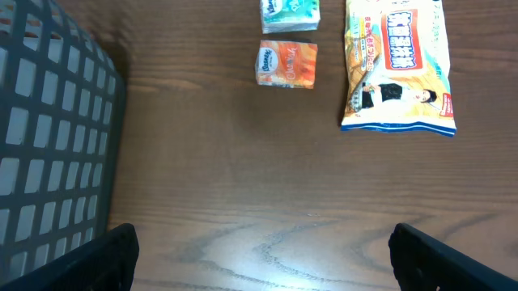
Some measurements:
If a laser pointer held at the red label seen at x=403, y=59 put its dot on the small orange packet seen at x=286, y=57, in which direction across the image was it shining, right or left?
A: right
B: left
B: left
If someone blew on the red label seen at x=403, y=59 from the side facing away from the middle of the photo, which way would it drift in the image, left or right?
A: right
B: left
B: left
